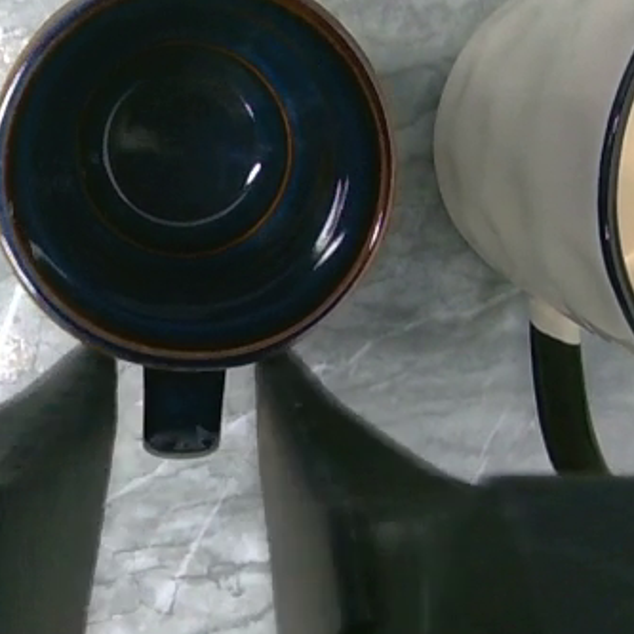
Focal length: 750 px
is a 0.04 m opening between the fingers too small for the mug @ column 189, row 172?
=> yep
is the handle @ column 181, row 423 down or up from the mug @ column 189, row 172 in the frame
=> down
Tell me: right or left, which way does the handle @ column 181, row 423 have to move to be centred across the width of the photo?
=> right
